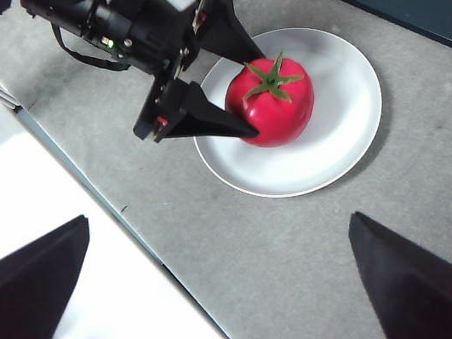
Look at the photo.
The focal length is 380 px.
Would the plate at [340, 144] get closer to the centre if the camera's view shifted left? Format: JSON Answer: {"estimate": "no"}
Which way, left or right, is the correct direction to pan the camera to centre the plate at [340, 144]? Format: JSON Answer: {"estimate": "right"}
